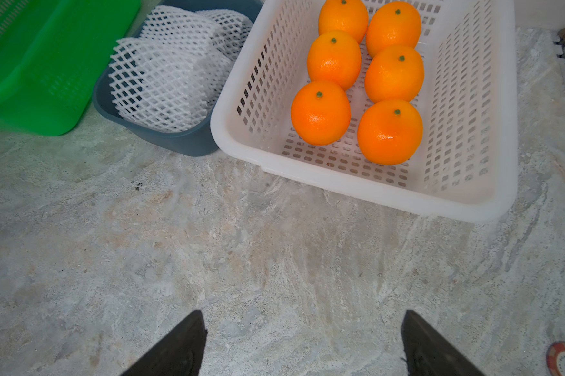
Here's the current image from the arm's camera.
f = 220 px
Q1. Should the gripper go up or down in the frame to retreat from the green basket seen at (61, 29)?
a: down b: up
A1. a

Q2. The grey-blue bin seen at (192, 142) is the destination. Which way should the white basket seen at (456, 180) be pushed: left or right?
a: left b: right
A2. a

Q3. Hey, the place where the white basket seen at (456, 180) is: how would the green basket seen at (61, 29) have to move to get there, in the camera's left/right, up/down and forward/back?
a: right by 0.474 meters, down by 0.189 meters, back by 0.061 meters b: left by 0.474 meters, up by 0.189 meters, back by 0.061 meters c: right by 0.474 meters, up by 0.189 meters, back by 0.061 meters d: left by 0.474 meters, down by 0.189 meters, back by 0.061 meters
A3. a

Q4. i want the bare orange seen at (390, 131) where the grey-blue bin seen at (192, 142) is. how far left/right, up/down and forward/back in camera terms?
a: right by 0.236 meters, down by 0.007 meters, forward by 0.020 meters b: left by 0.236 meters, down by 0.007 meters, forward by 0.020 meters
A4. b

